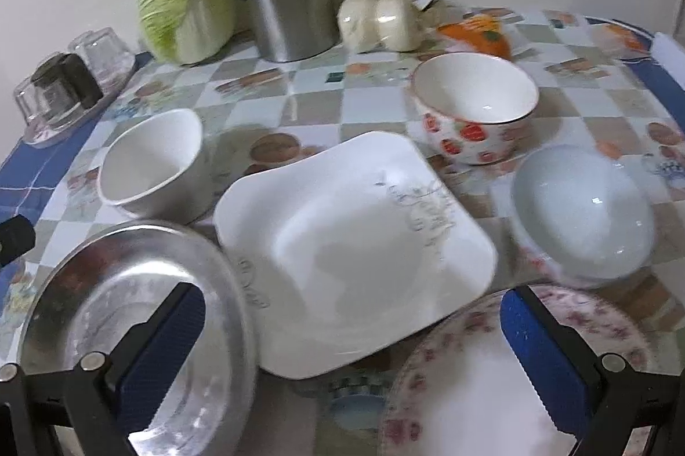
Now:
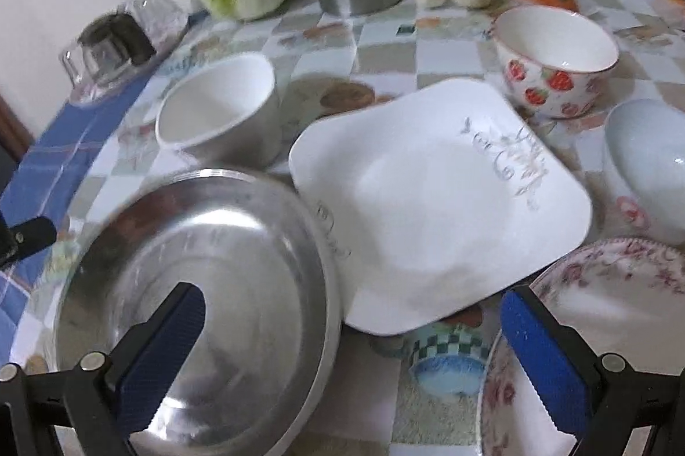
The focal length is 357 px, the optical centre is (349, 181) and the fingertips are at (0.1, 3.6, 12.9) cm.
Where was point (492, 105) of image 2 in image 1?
[406, 158]
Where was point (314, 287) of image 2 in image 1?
[237, 335]
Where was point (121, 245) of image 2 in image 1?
[66, 298]
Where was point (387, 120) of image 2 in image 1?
[307, 174]
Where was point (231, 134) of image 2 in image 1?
[163, 192]
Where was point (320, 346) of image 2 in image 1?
[240, 387]
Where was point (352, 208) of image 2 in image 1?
[273, 260]
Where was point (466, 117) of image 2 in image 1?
[382, 170]
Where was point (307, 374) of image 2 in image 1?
[234, 411]
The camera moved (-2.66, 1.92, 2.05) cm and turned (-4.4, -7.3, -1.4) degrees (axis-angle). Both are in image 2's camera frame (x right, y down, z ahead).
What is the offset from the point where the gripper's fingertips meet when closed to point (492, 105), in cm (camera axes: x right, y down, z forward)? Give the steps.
In image 1: (406, 158)
Lens distortion: too large to triangulate
Estimated depth: about 25.1 cm
Right of the camera: about 10.8 cm
Down from the camera: about -5.7 cm
Offset = (right, down, depth) - fingertips = (10.8, -5.7, 25.1) - (0.1, 3.6, 12.9) = (10.7, -9.3, 12.2) cm
If I closed now, would that point be between the fingertips? no
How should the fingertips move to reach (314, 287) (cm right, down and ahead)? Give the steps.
In image 1: (237, 335)
Lens distortion: too large to triangulate
Estimated depth: about 20.0 cm
Right of the camera: about -2.1 cm
Down from the camera: about 6.2 cm
Offset = (right, down, depth) - fingertips = (-2.1, 6.2, 20.0) - (0.1, 3.6, 12.9) = (-2.2, 2.6, 7.1) cm
If I closed now, would that point be between the fingertips? no
